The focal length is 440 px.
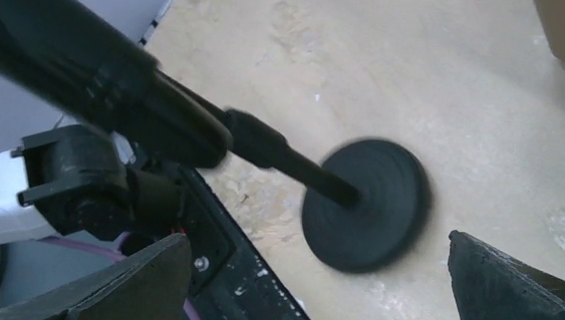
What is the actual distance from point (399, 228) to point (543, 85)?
0.462ft

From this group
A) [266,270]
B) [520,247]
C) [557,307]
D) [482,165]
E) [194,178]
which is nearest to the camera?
[557,307]

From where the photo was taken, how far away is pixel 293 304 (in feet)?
1.202

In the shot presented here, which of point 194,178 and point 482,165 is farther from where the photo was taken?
point 194,178

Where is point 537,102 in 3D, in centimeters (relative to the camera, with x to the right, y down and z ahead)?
(17.7, -4.0, 28.9)

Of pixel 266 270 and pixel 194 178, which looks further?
pixel 194 178

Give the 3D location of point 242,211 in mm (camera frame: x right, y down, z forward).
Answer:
(-38, 51, 429)

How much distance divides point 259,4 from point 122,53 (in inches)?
14.61

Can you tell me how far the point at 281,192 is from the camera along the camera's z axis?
0.406 metres

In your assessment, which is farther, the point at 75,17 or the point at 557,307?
the point at 75,17

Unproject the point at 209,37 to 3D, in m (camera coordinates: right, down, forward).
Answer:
(-0.084, -0.141, 0.524)

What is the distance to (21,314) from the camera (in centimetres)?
8.2

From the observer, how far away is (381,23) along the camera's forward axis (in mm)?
383

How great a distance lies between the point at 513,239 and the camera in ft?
0.910

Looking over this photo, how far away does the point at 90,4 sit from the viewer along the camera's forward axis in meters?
0.609

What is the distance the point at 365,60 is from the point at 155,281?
0.311 metres

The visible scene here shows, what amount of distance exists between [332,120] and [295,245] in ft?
0.378

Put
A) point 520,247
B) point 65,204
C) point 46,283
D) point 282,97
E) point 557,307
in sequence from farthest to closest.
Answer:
point 46,283
point 282,97
point 65,204
point 520,247
point 557,307

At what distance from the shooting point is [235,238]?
16.63 inches

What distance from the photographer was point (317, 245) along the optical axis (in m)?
0.353

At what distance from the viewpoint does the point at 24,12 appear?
0.127 meters

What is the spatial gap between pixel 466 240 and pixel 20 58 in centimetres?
13.9

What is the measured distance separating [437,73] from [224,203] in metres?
0.238
